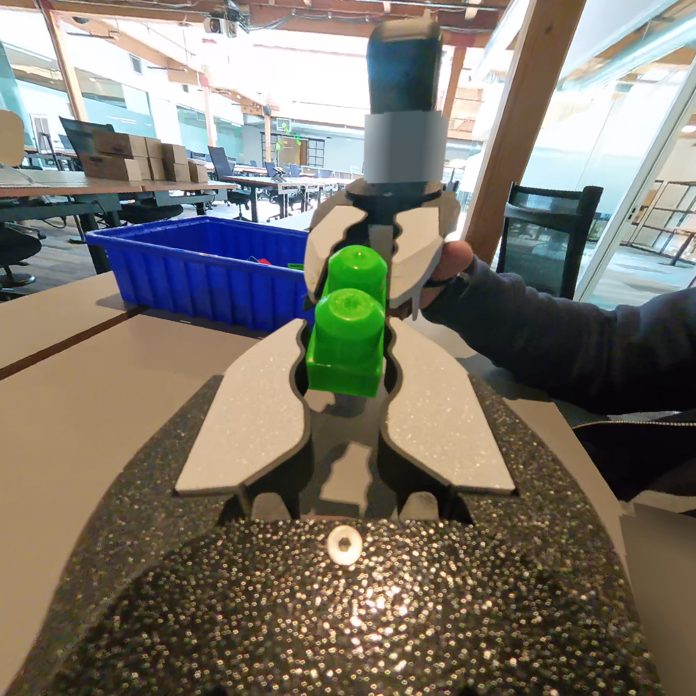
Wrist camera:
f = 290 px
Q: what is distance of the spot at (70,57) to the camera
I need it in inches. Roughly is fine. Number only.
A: 191
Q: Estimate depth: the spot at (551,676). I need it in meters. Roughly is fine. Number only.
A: 0.04
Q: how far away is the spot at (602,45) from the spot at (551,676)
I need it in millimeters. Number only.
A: 4886
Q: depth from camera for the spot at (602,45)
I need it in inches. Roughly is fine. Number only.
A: 114
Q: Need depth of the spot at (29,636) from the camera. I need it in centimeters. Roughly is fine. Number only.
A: 14
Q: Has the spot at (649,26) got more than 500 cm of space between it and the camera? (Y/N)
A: N
